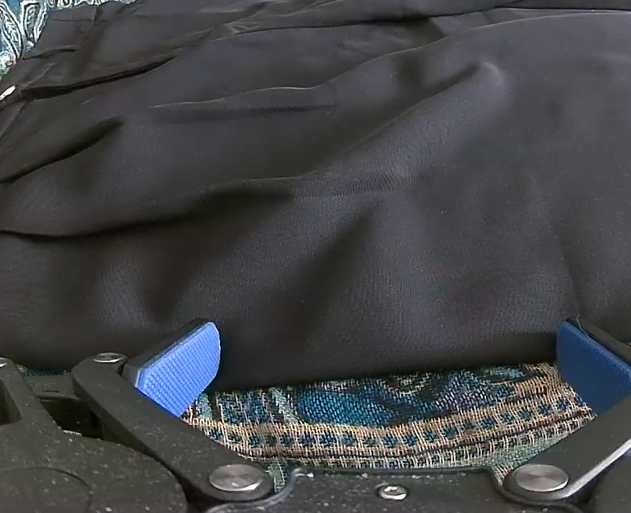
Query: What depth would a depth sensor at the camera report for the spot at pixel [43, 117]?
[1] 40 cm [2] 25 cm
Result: 2
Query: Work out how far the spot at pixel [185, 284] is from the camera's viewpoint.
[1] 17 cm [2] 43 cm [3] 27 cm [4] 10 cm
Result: 1
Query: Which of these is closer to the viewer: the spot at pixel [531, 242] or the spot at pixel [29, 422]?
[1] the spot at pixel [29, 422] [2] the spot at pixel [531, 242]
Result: 1
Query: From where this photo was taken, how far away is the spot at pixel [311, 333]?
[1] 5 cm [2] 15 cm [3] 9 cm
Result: 2
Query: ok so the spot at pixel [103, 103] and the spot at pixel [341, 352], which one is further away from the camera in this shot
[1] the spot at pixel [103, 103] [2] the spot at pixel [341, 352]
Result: 1
